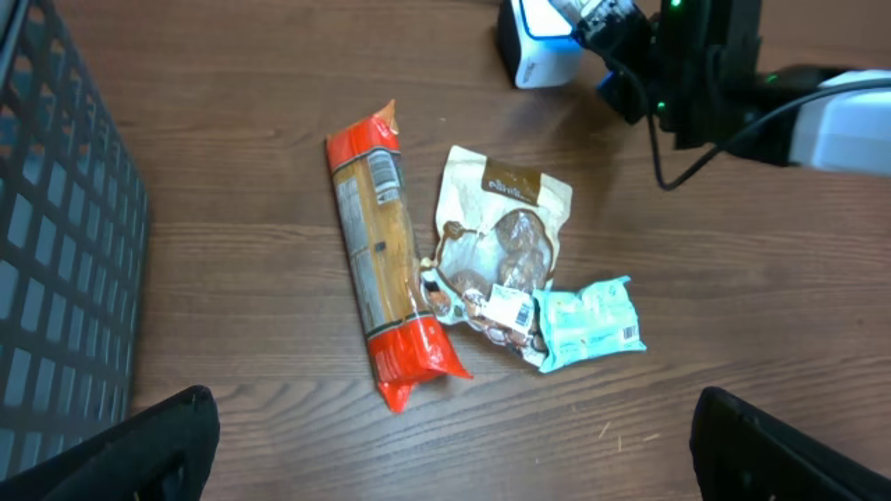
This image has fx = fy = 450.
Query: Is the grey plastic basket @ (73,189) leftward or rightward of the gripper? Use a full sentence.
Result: Relative to my fingers, the grey plastic basket @ (73,189) is on my left.
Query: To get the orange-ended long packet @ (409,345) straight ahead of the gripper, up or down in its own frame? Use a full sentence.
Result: For pointing at the orange-ended long packet @ (409,345), the required vertical shift in the end effector's frame is down.
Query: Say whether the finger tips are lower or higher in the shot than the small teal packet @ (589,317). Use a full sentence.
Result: The finger tips are lower in the shot.
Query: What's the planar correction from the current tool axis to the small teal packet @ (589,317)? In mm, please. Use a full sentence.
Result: The sideways and vertical offset from the gripper's axis to the small teal packet @ (589,317) is 144 mm right and 190 mm down.
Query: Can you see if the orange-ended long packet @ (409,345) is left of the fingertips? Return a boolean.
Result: true
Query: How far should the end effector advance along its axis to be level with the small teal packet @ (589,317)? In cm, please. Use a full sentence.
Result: In the gripper's forward direction, the gap from the tips to the small teal packet @ (589,317) measures 31.2 cm.
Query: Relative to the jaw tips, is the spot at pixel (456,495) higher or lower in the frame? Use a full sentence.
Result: The spot at pixel (456,495) is lower in the frame.
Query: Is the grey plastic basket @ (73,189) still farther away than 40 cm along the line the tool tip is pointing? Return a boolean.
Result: false
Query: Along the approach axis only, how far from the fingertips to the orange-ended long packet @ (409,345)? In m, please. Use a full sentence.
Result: Counting only the direction the gripper points, the orange-ended long packet @ (409,345) is ahead of the jaw tips by 0.243 m.
